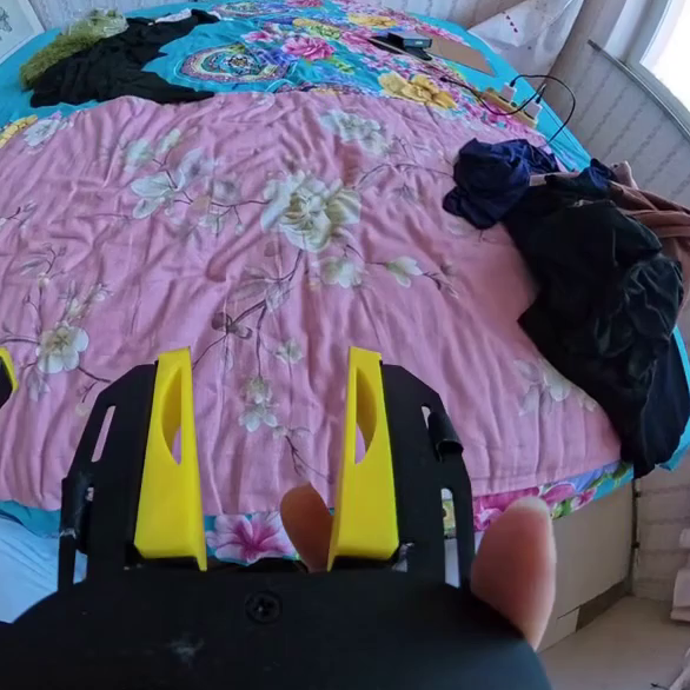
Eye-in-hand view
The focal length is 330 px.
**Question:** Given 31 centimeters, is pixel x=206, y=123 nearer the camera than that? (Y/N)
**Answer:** N

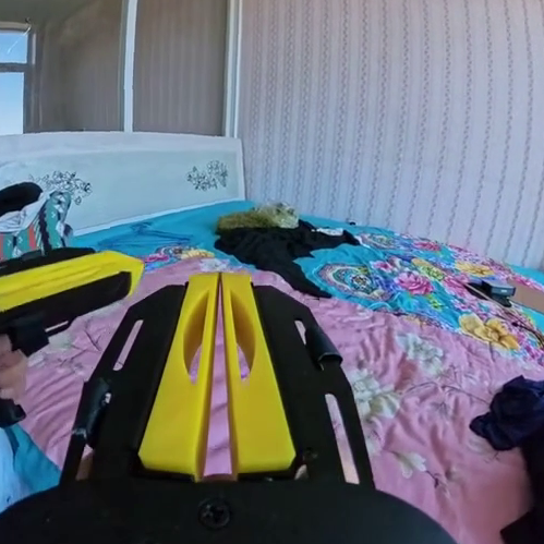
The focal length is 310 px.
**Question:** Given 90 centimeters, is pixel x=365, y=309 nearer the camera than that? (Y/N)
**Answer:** N

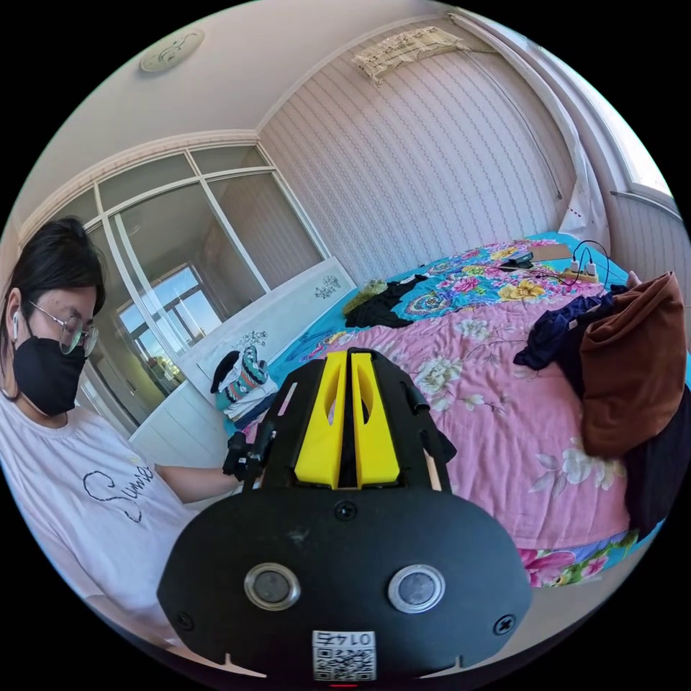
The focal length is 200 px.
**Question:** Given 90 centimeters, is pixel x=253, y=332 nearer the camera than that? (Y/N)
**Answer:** N

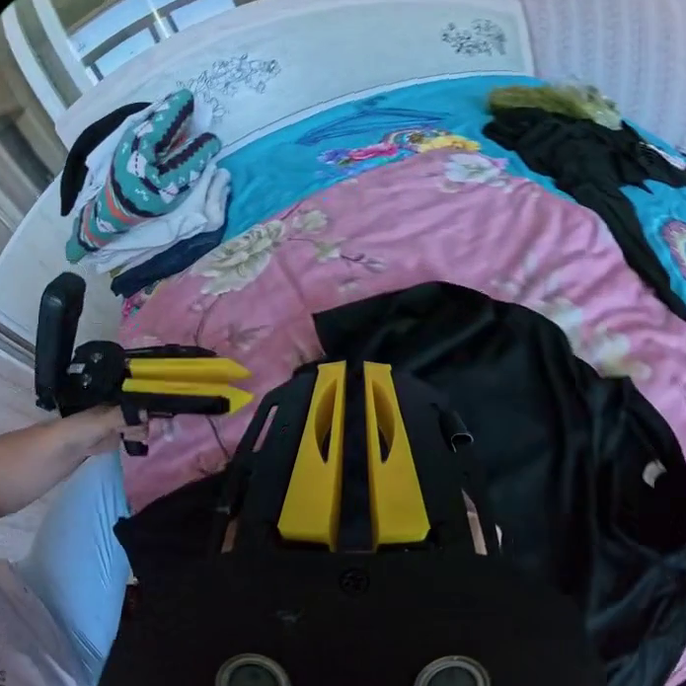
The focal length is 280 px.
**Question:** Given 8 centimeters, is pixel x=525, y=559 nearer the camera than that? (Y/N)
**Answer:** N

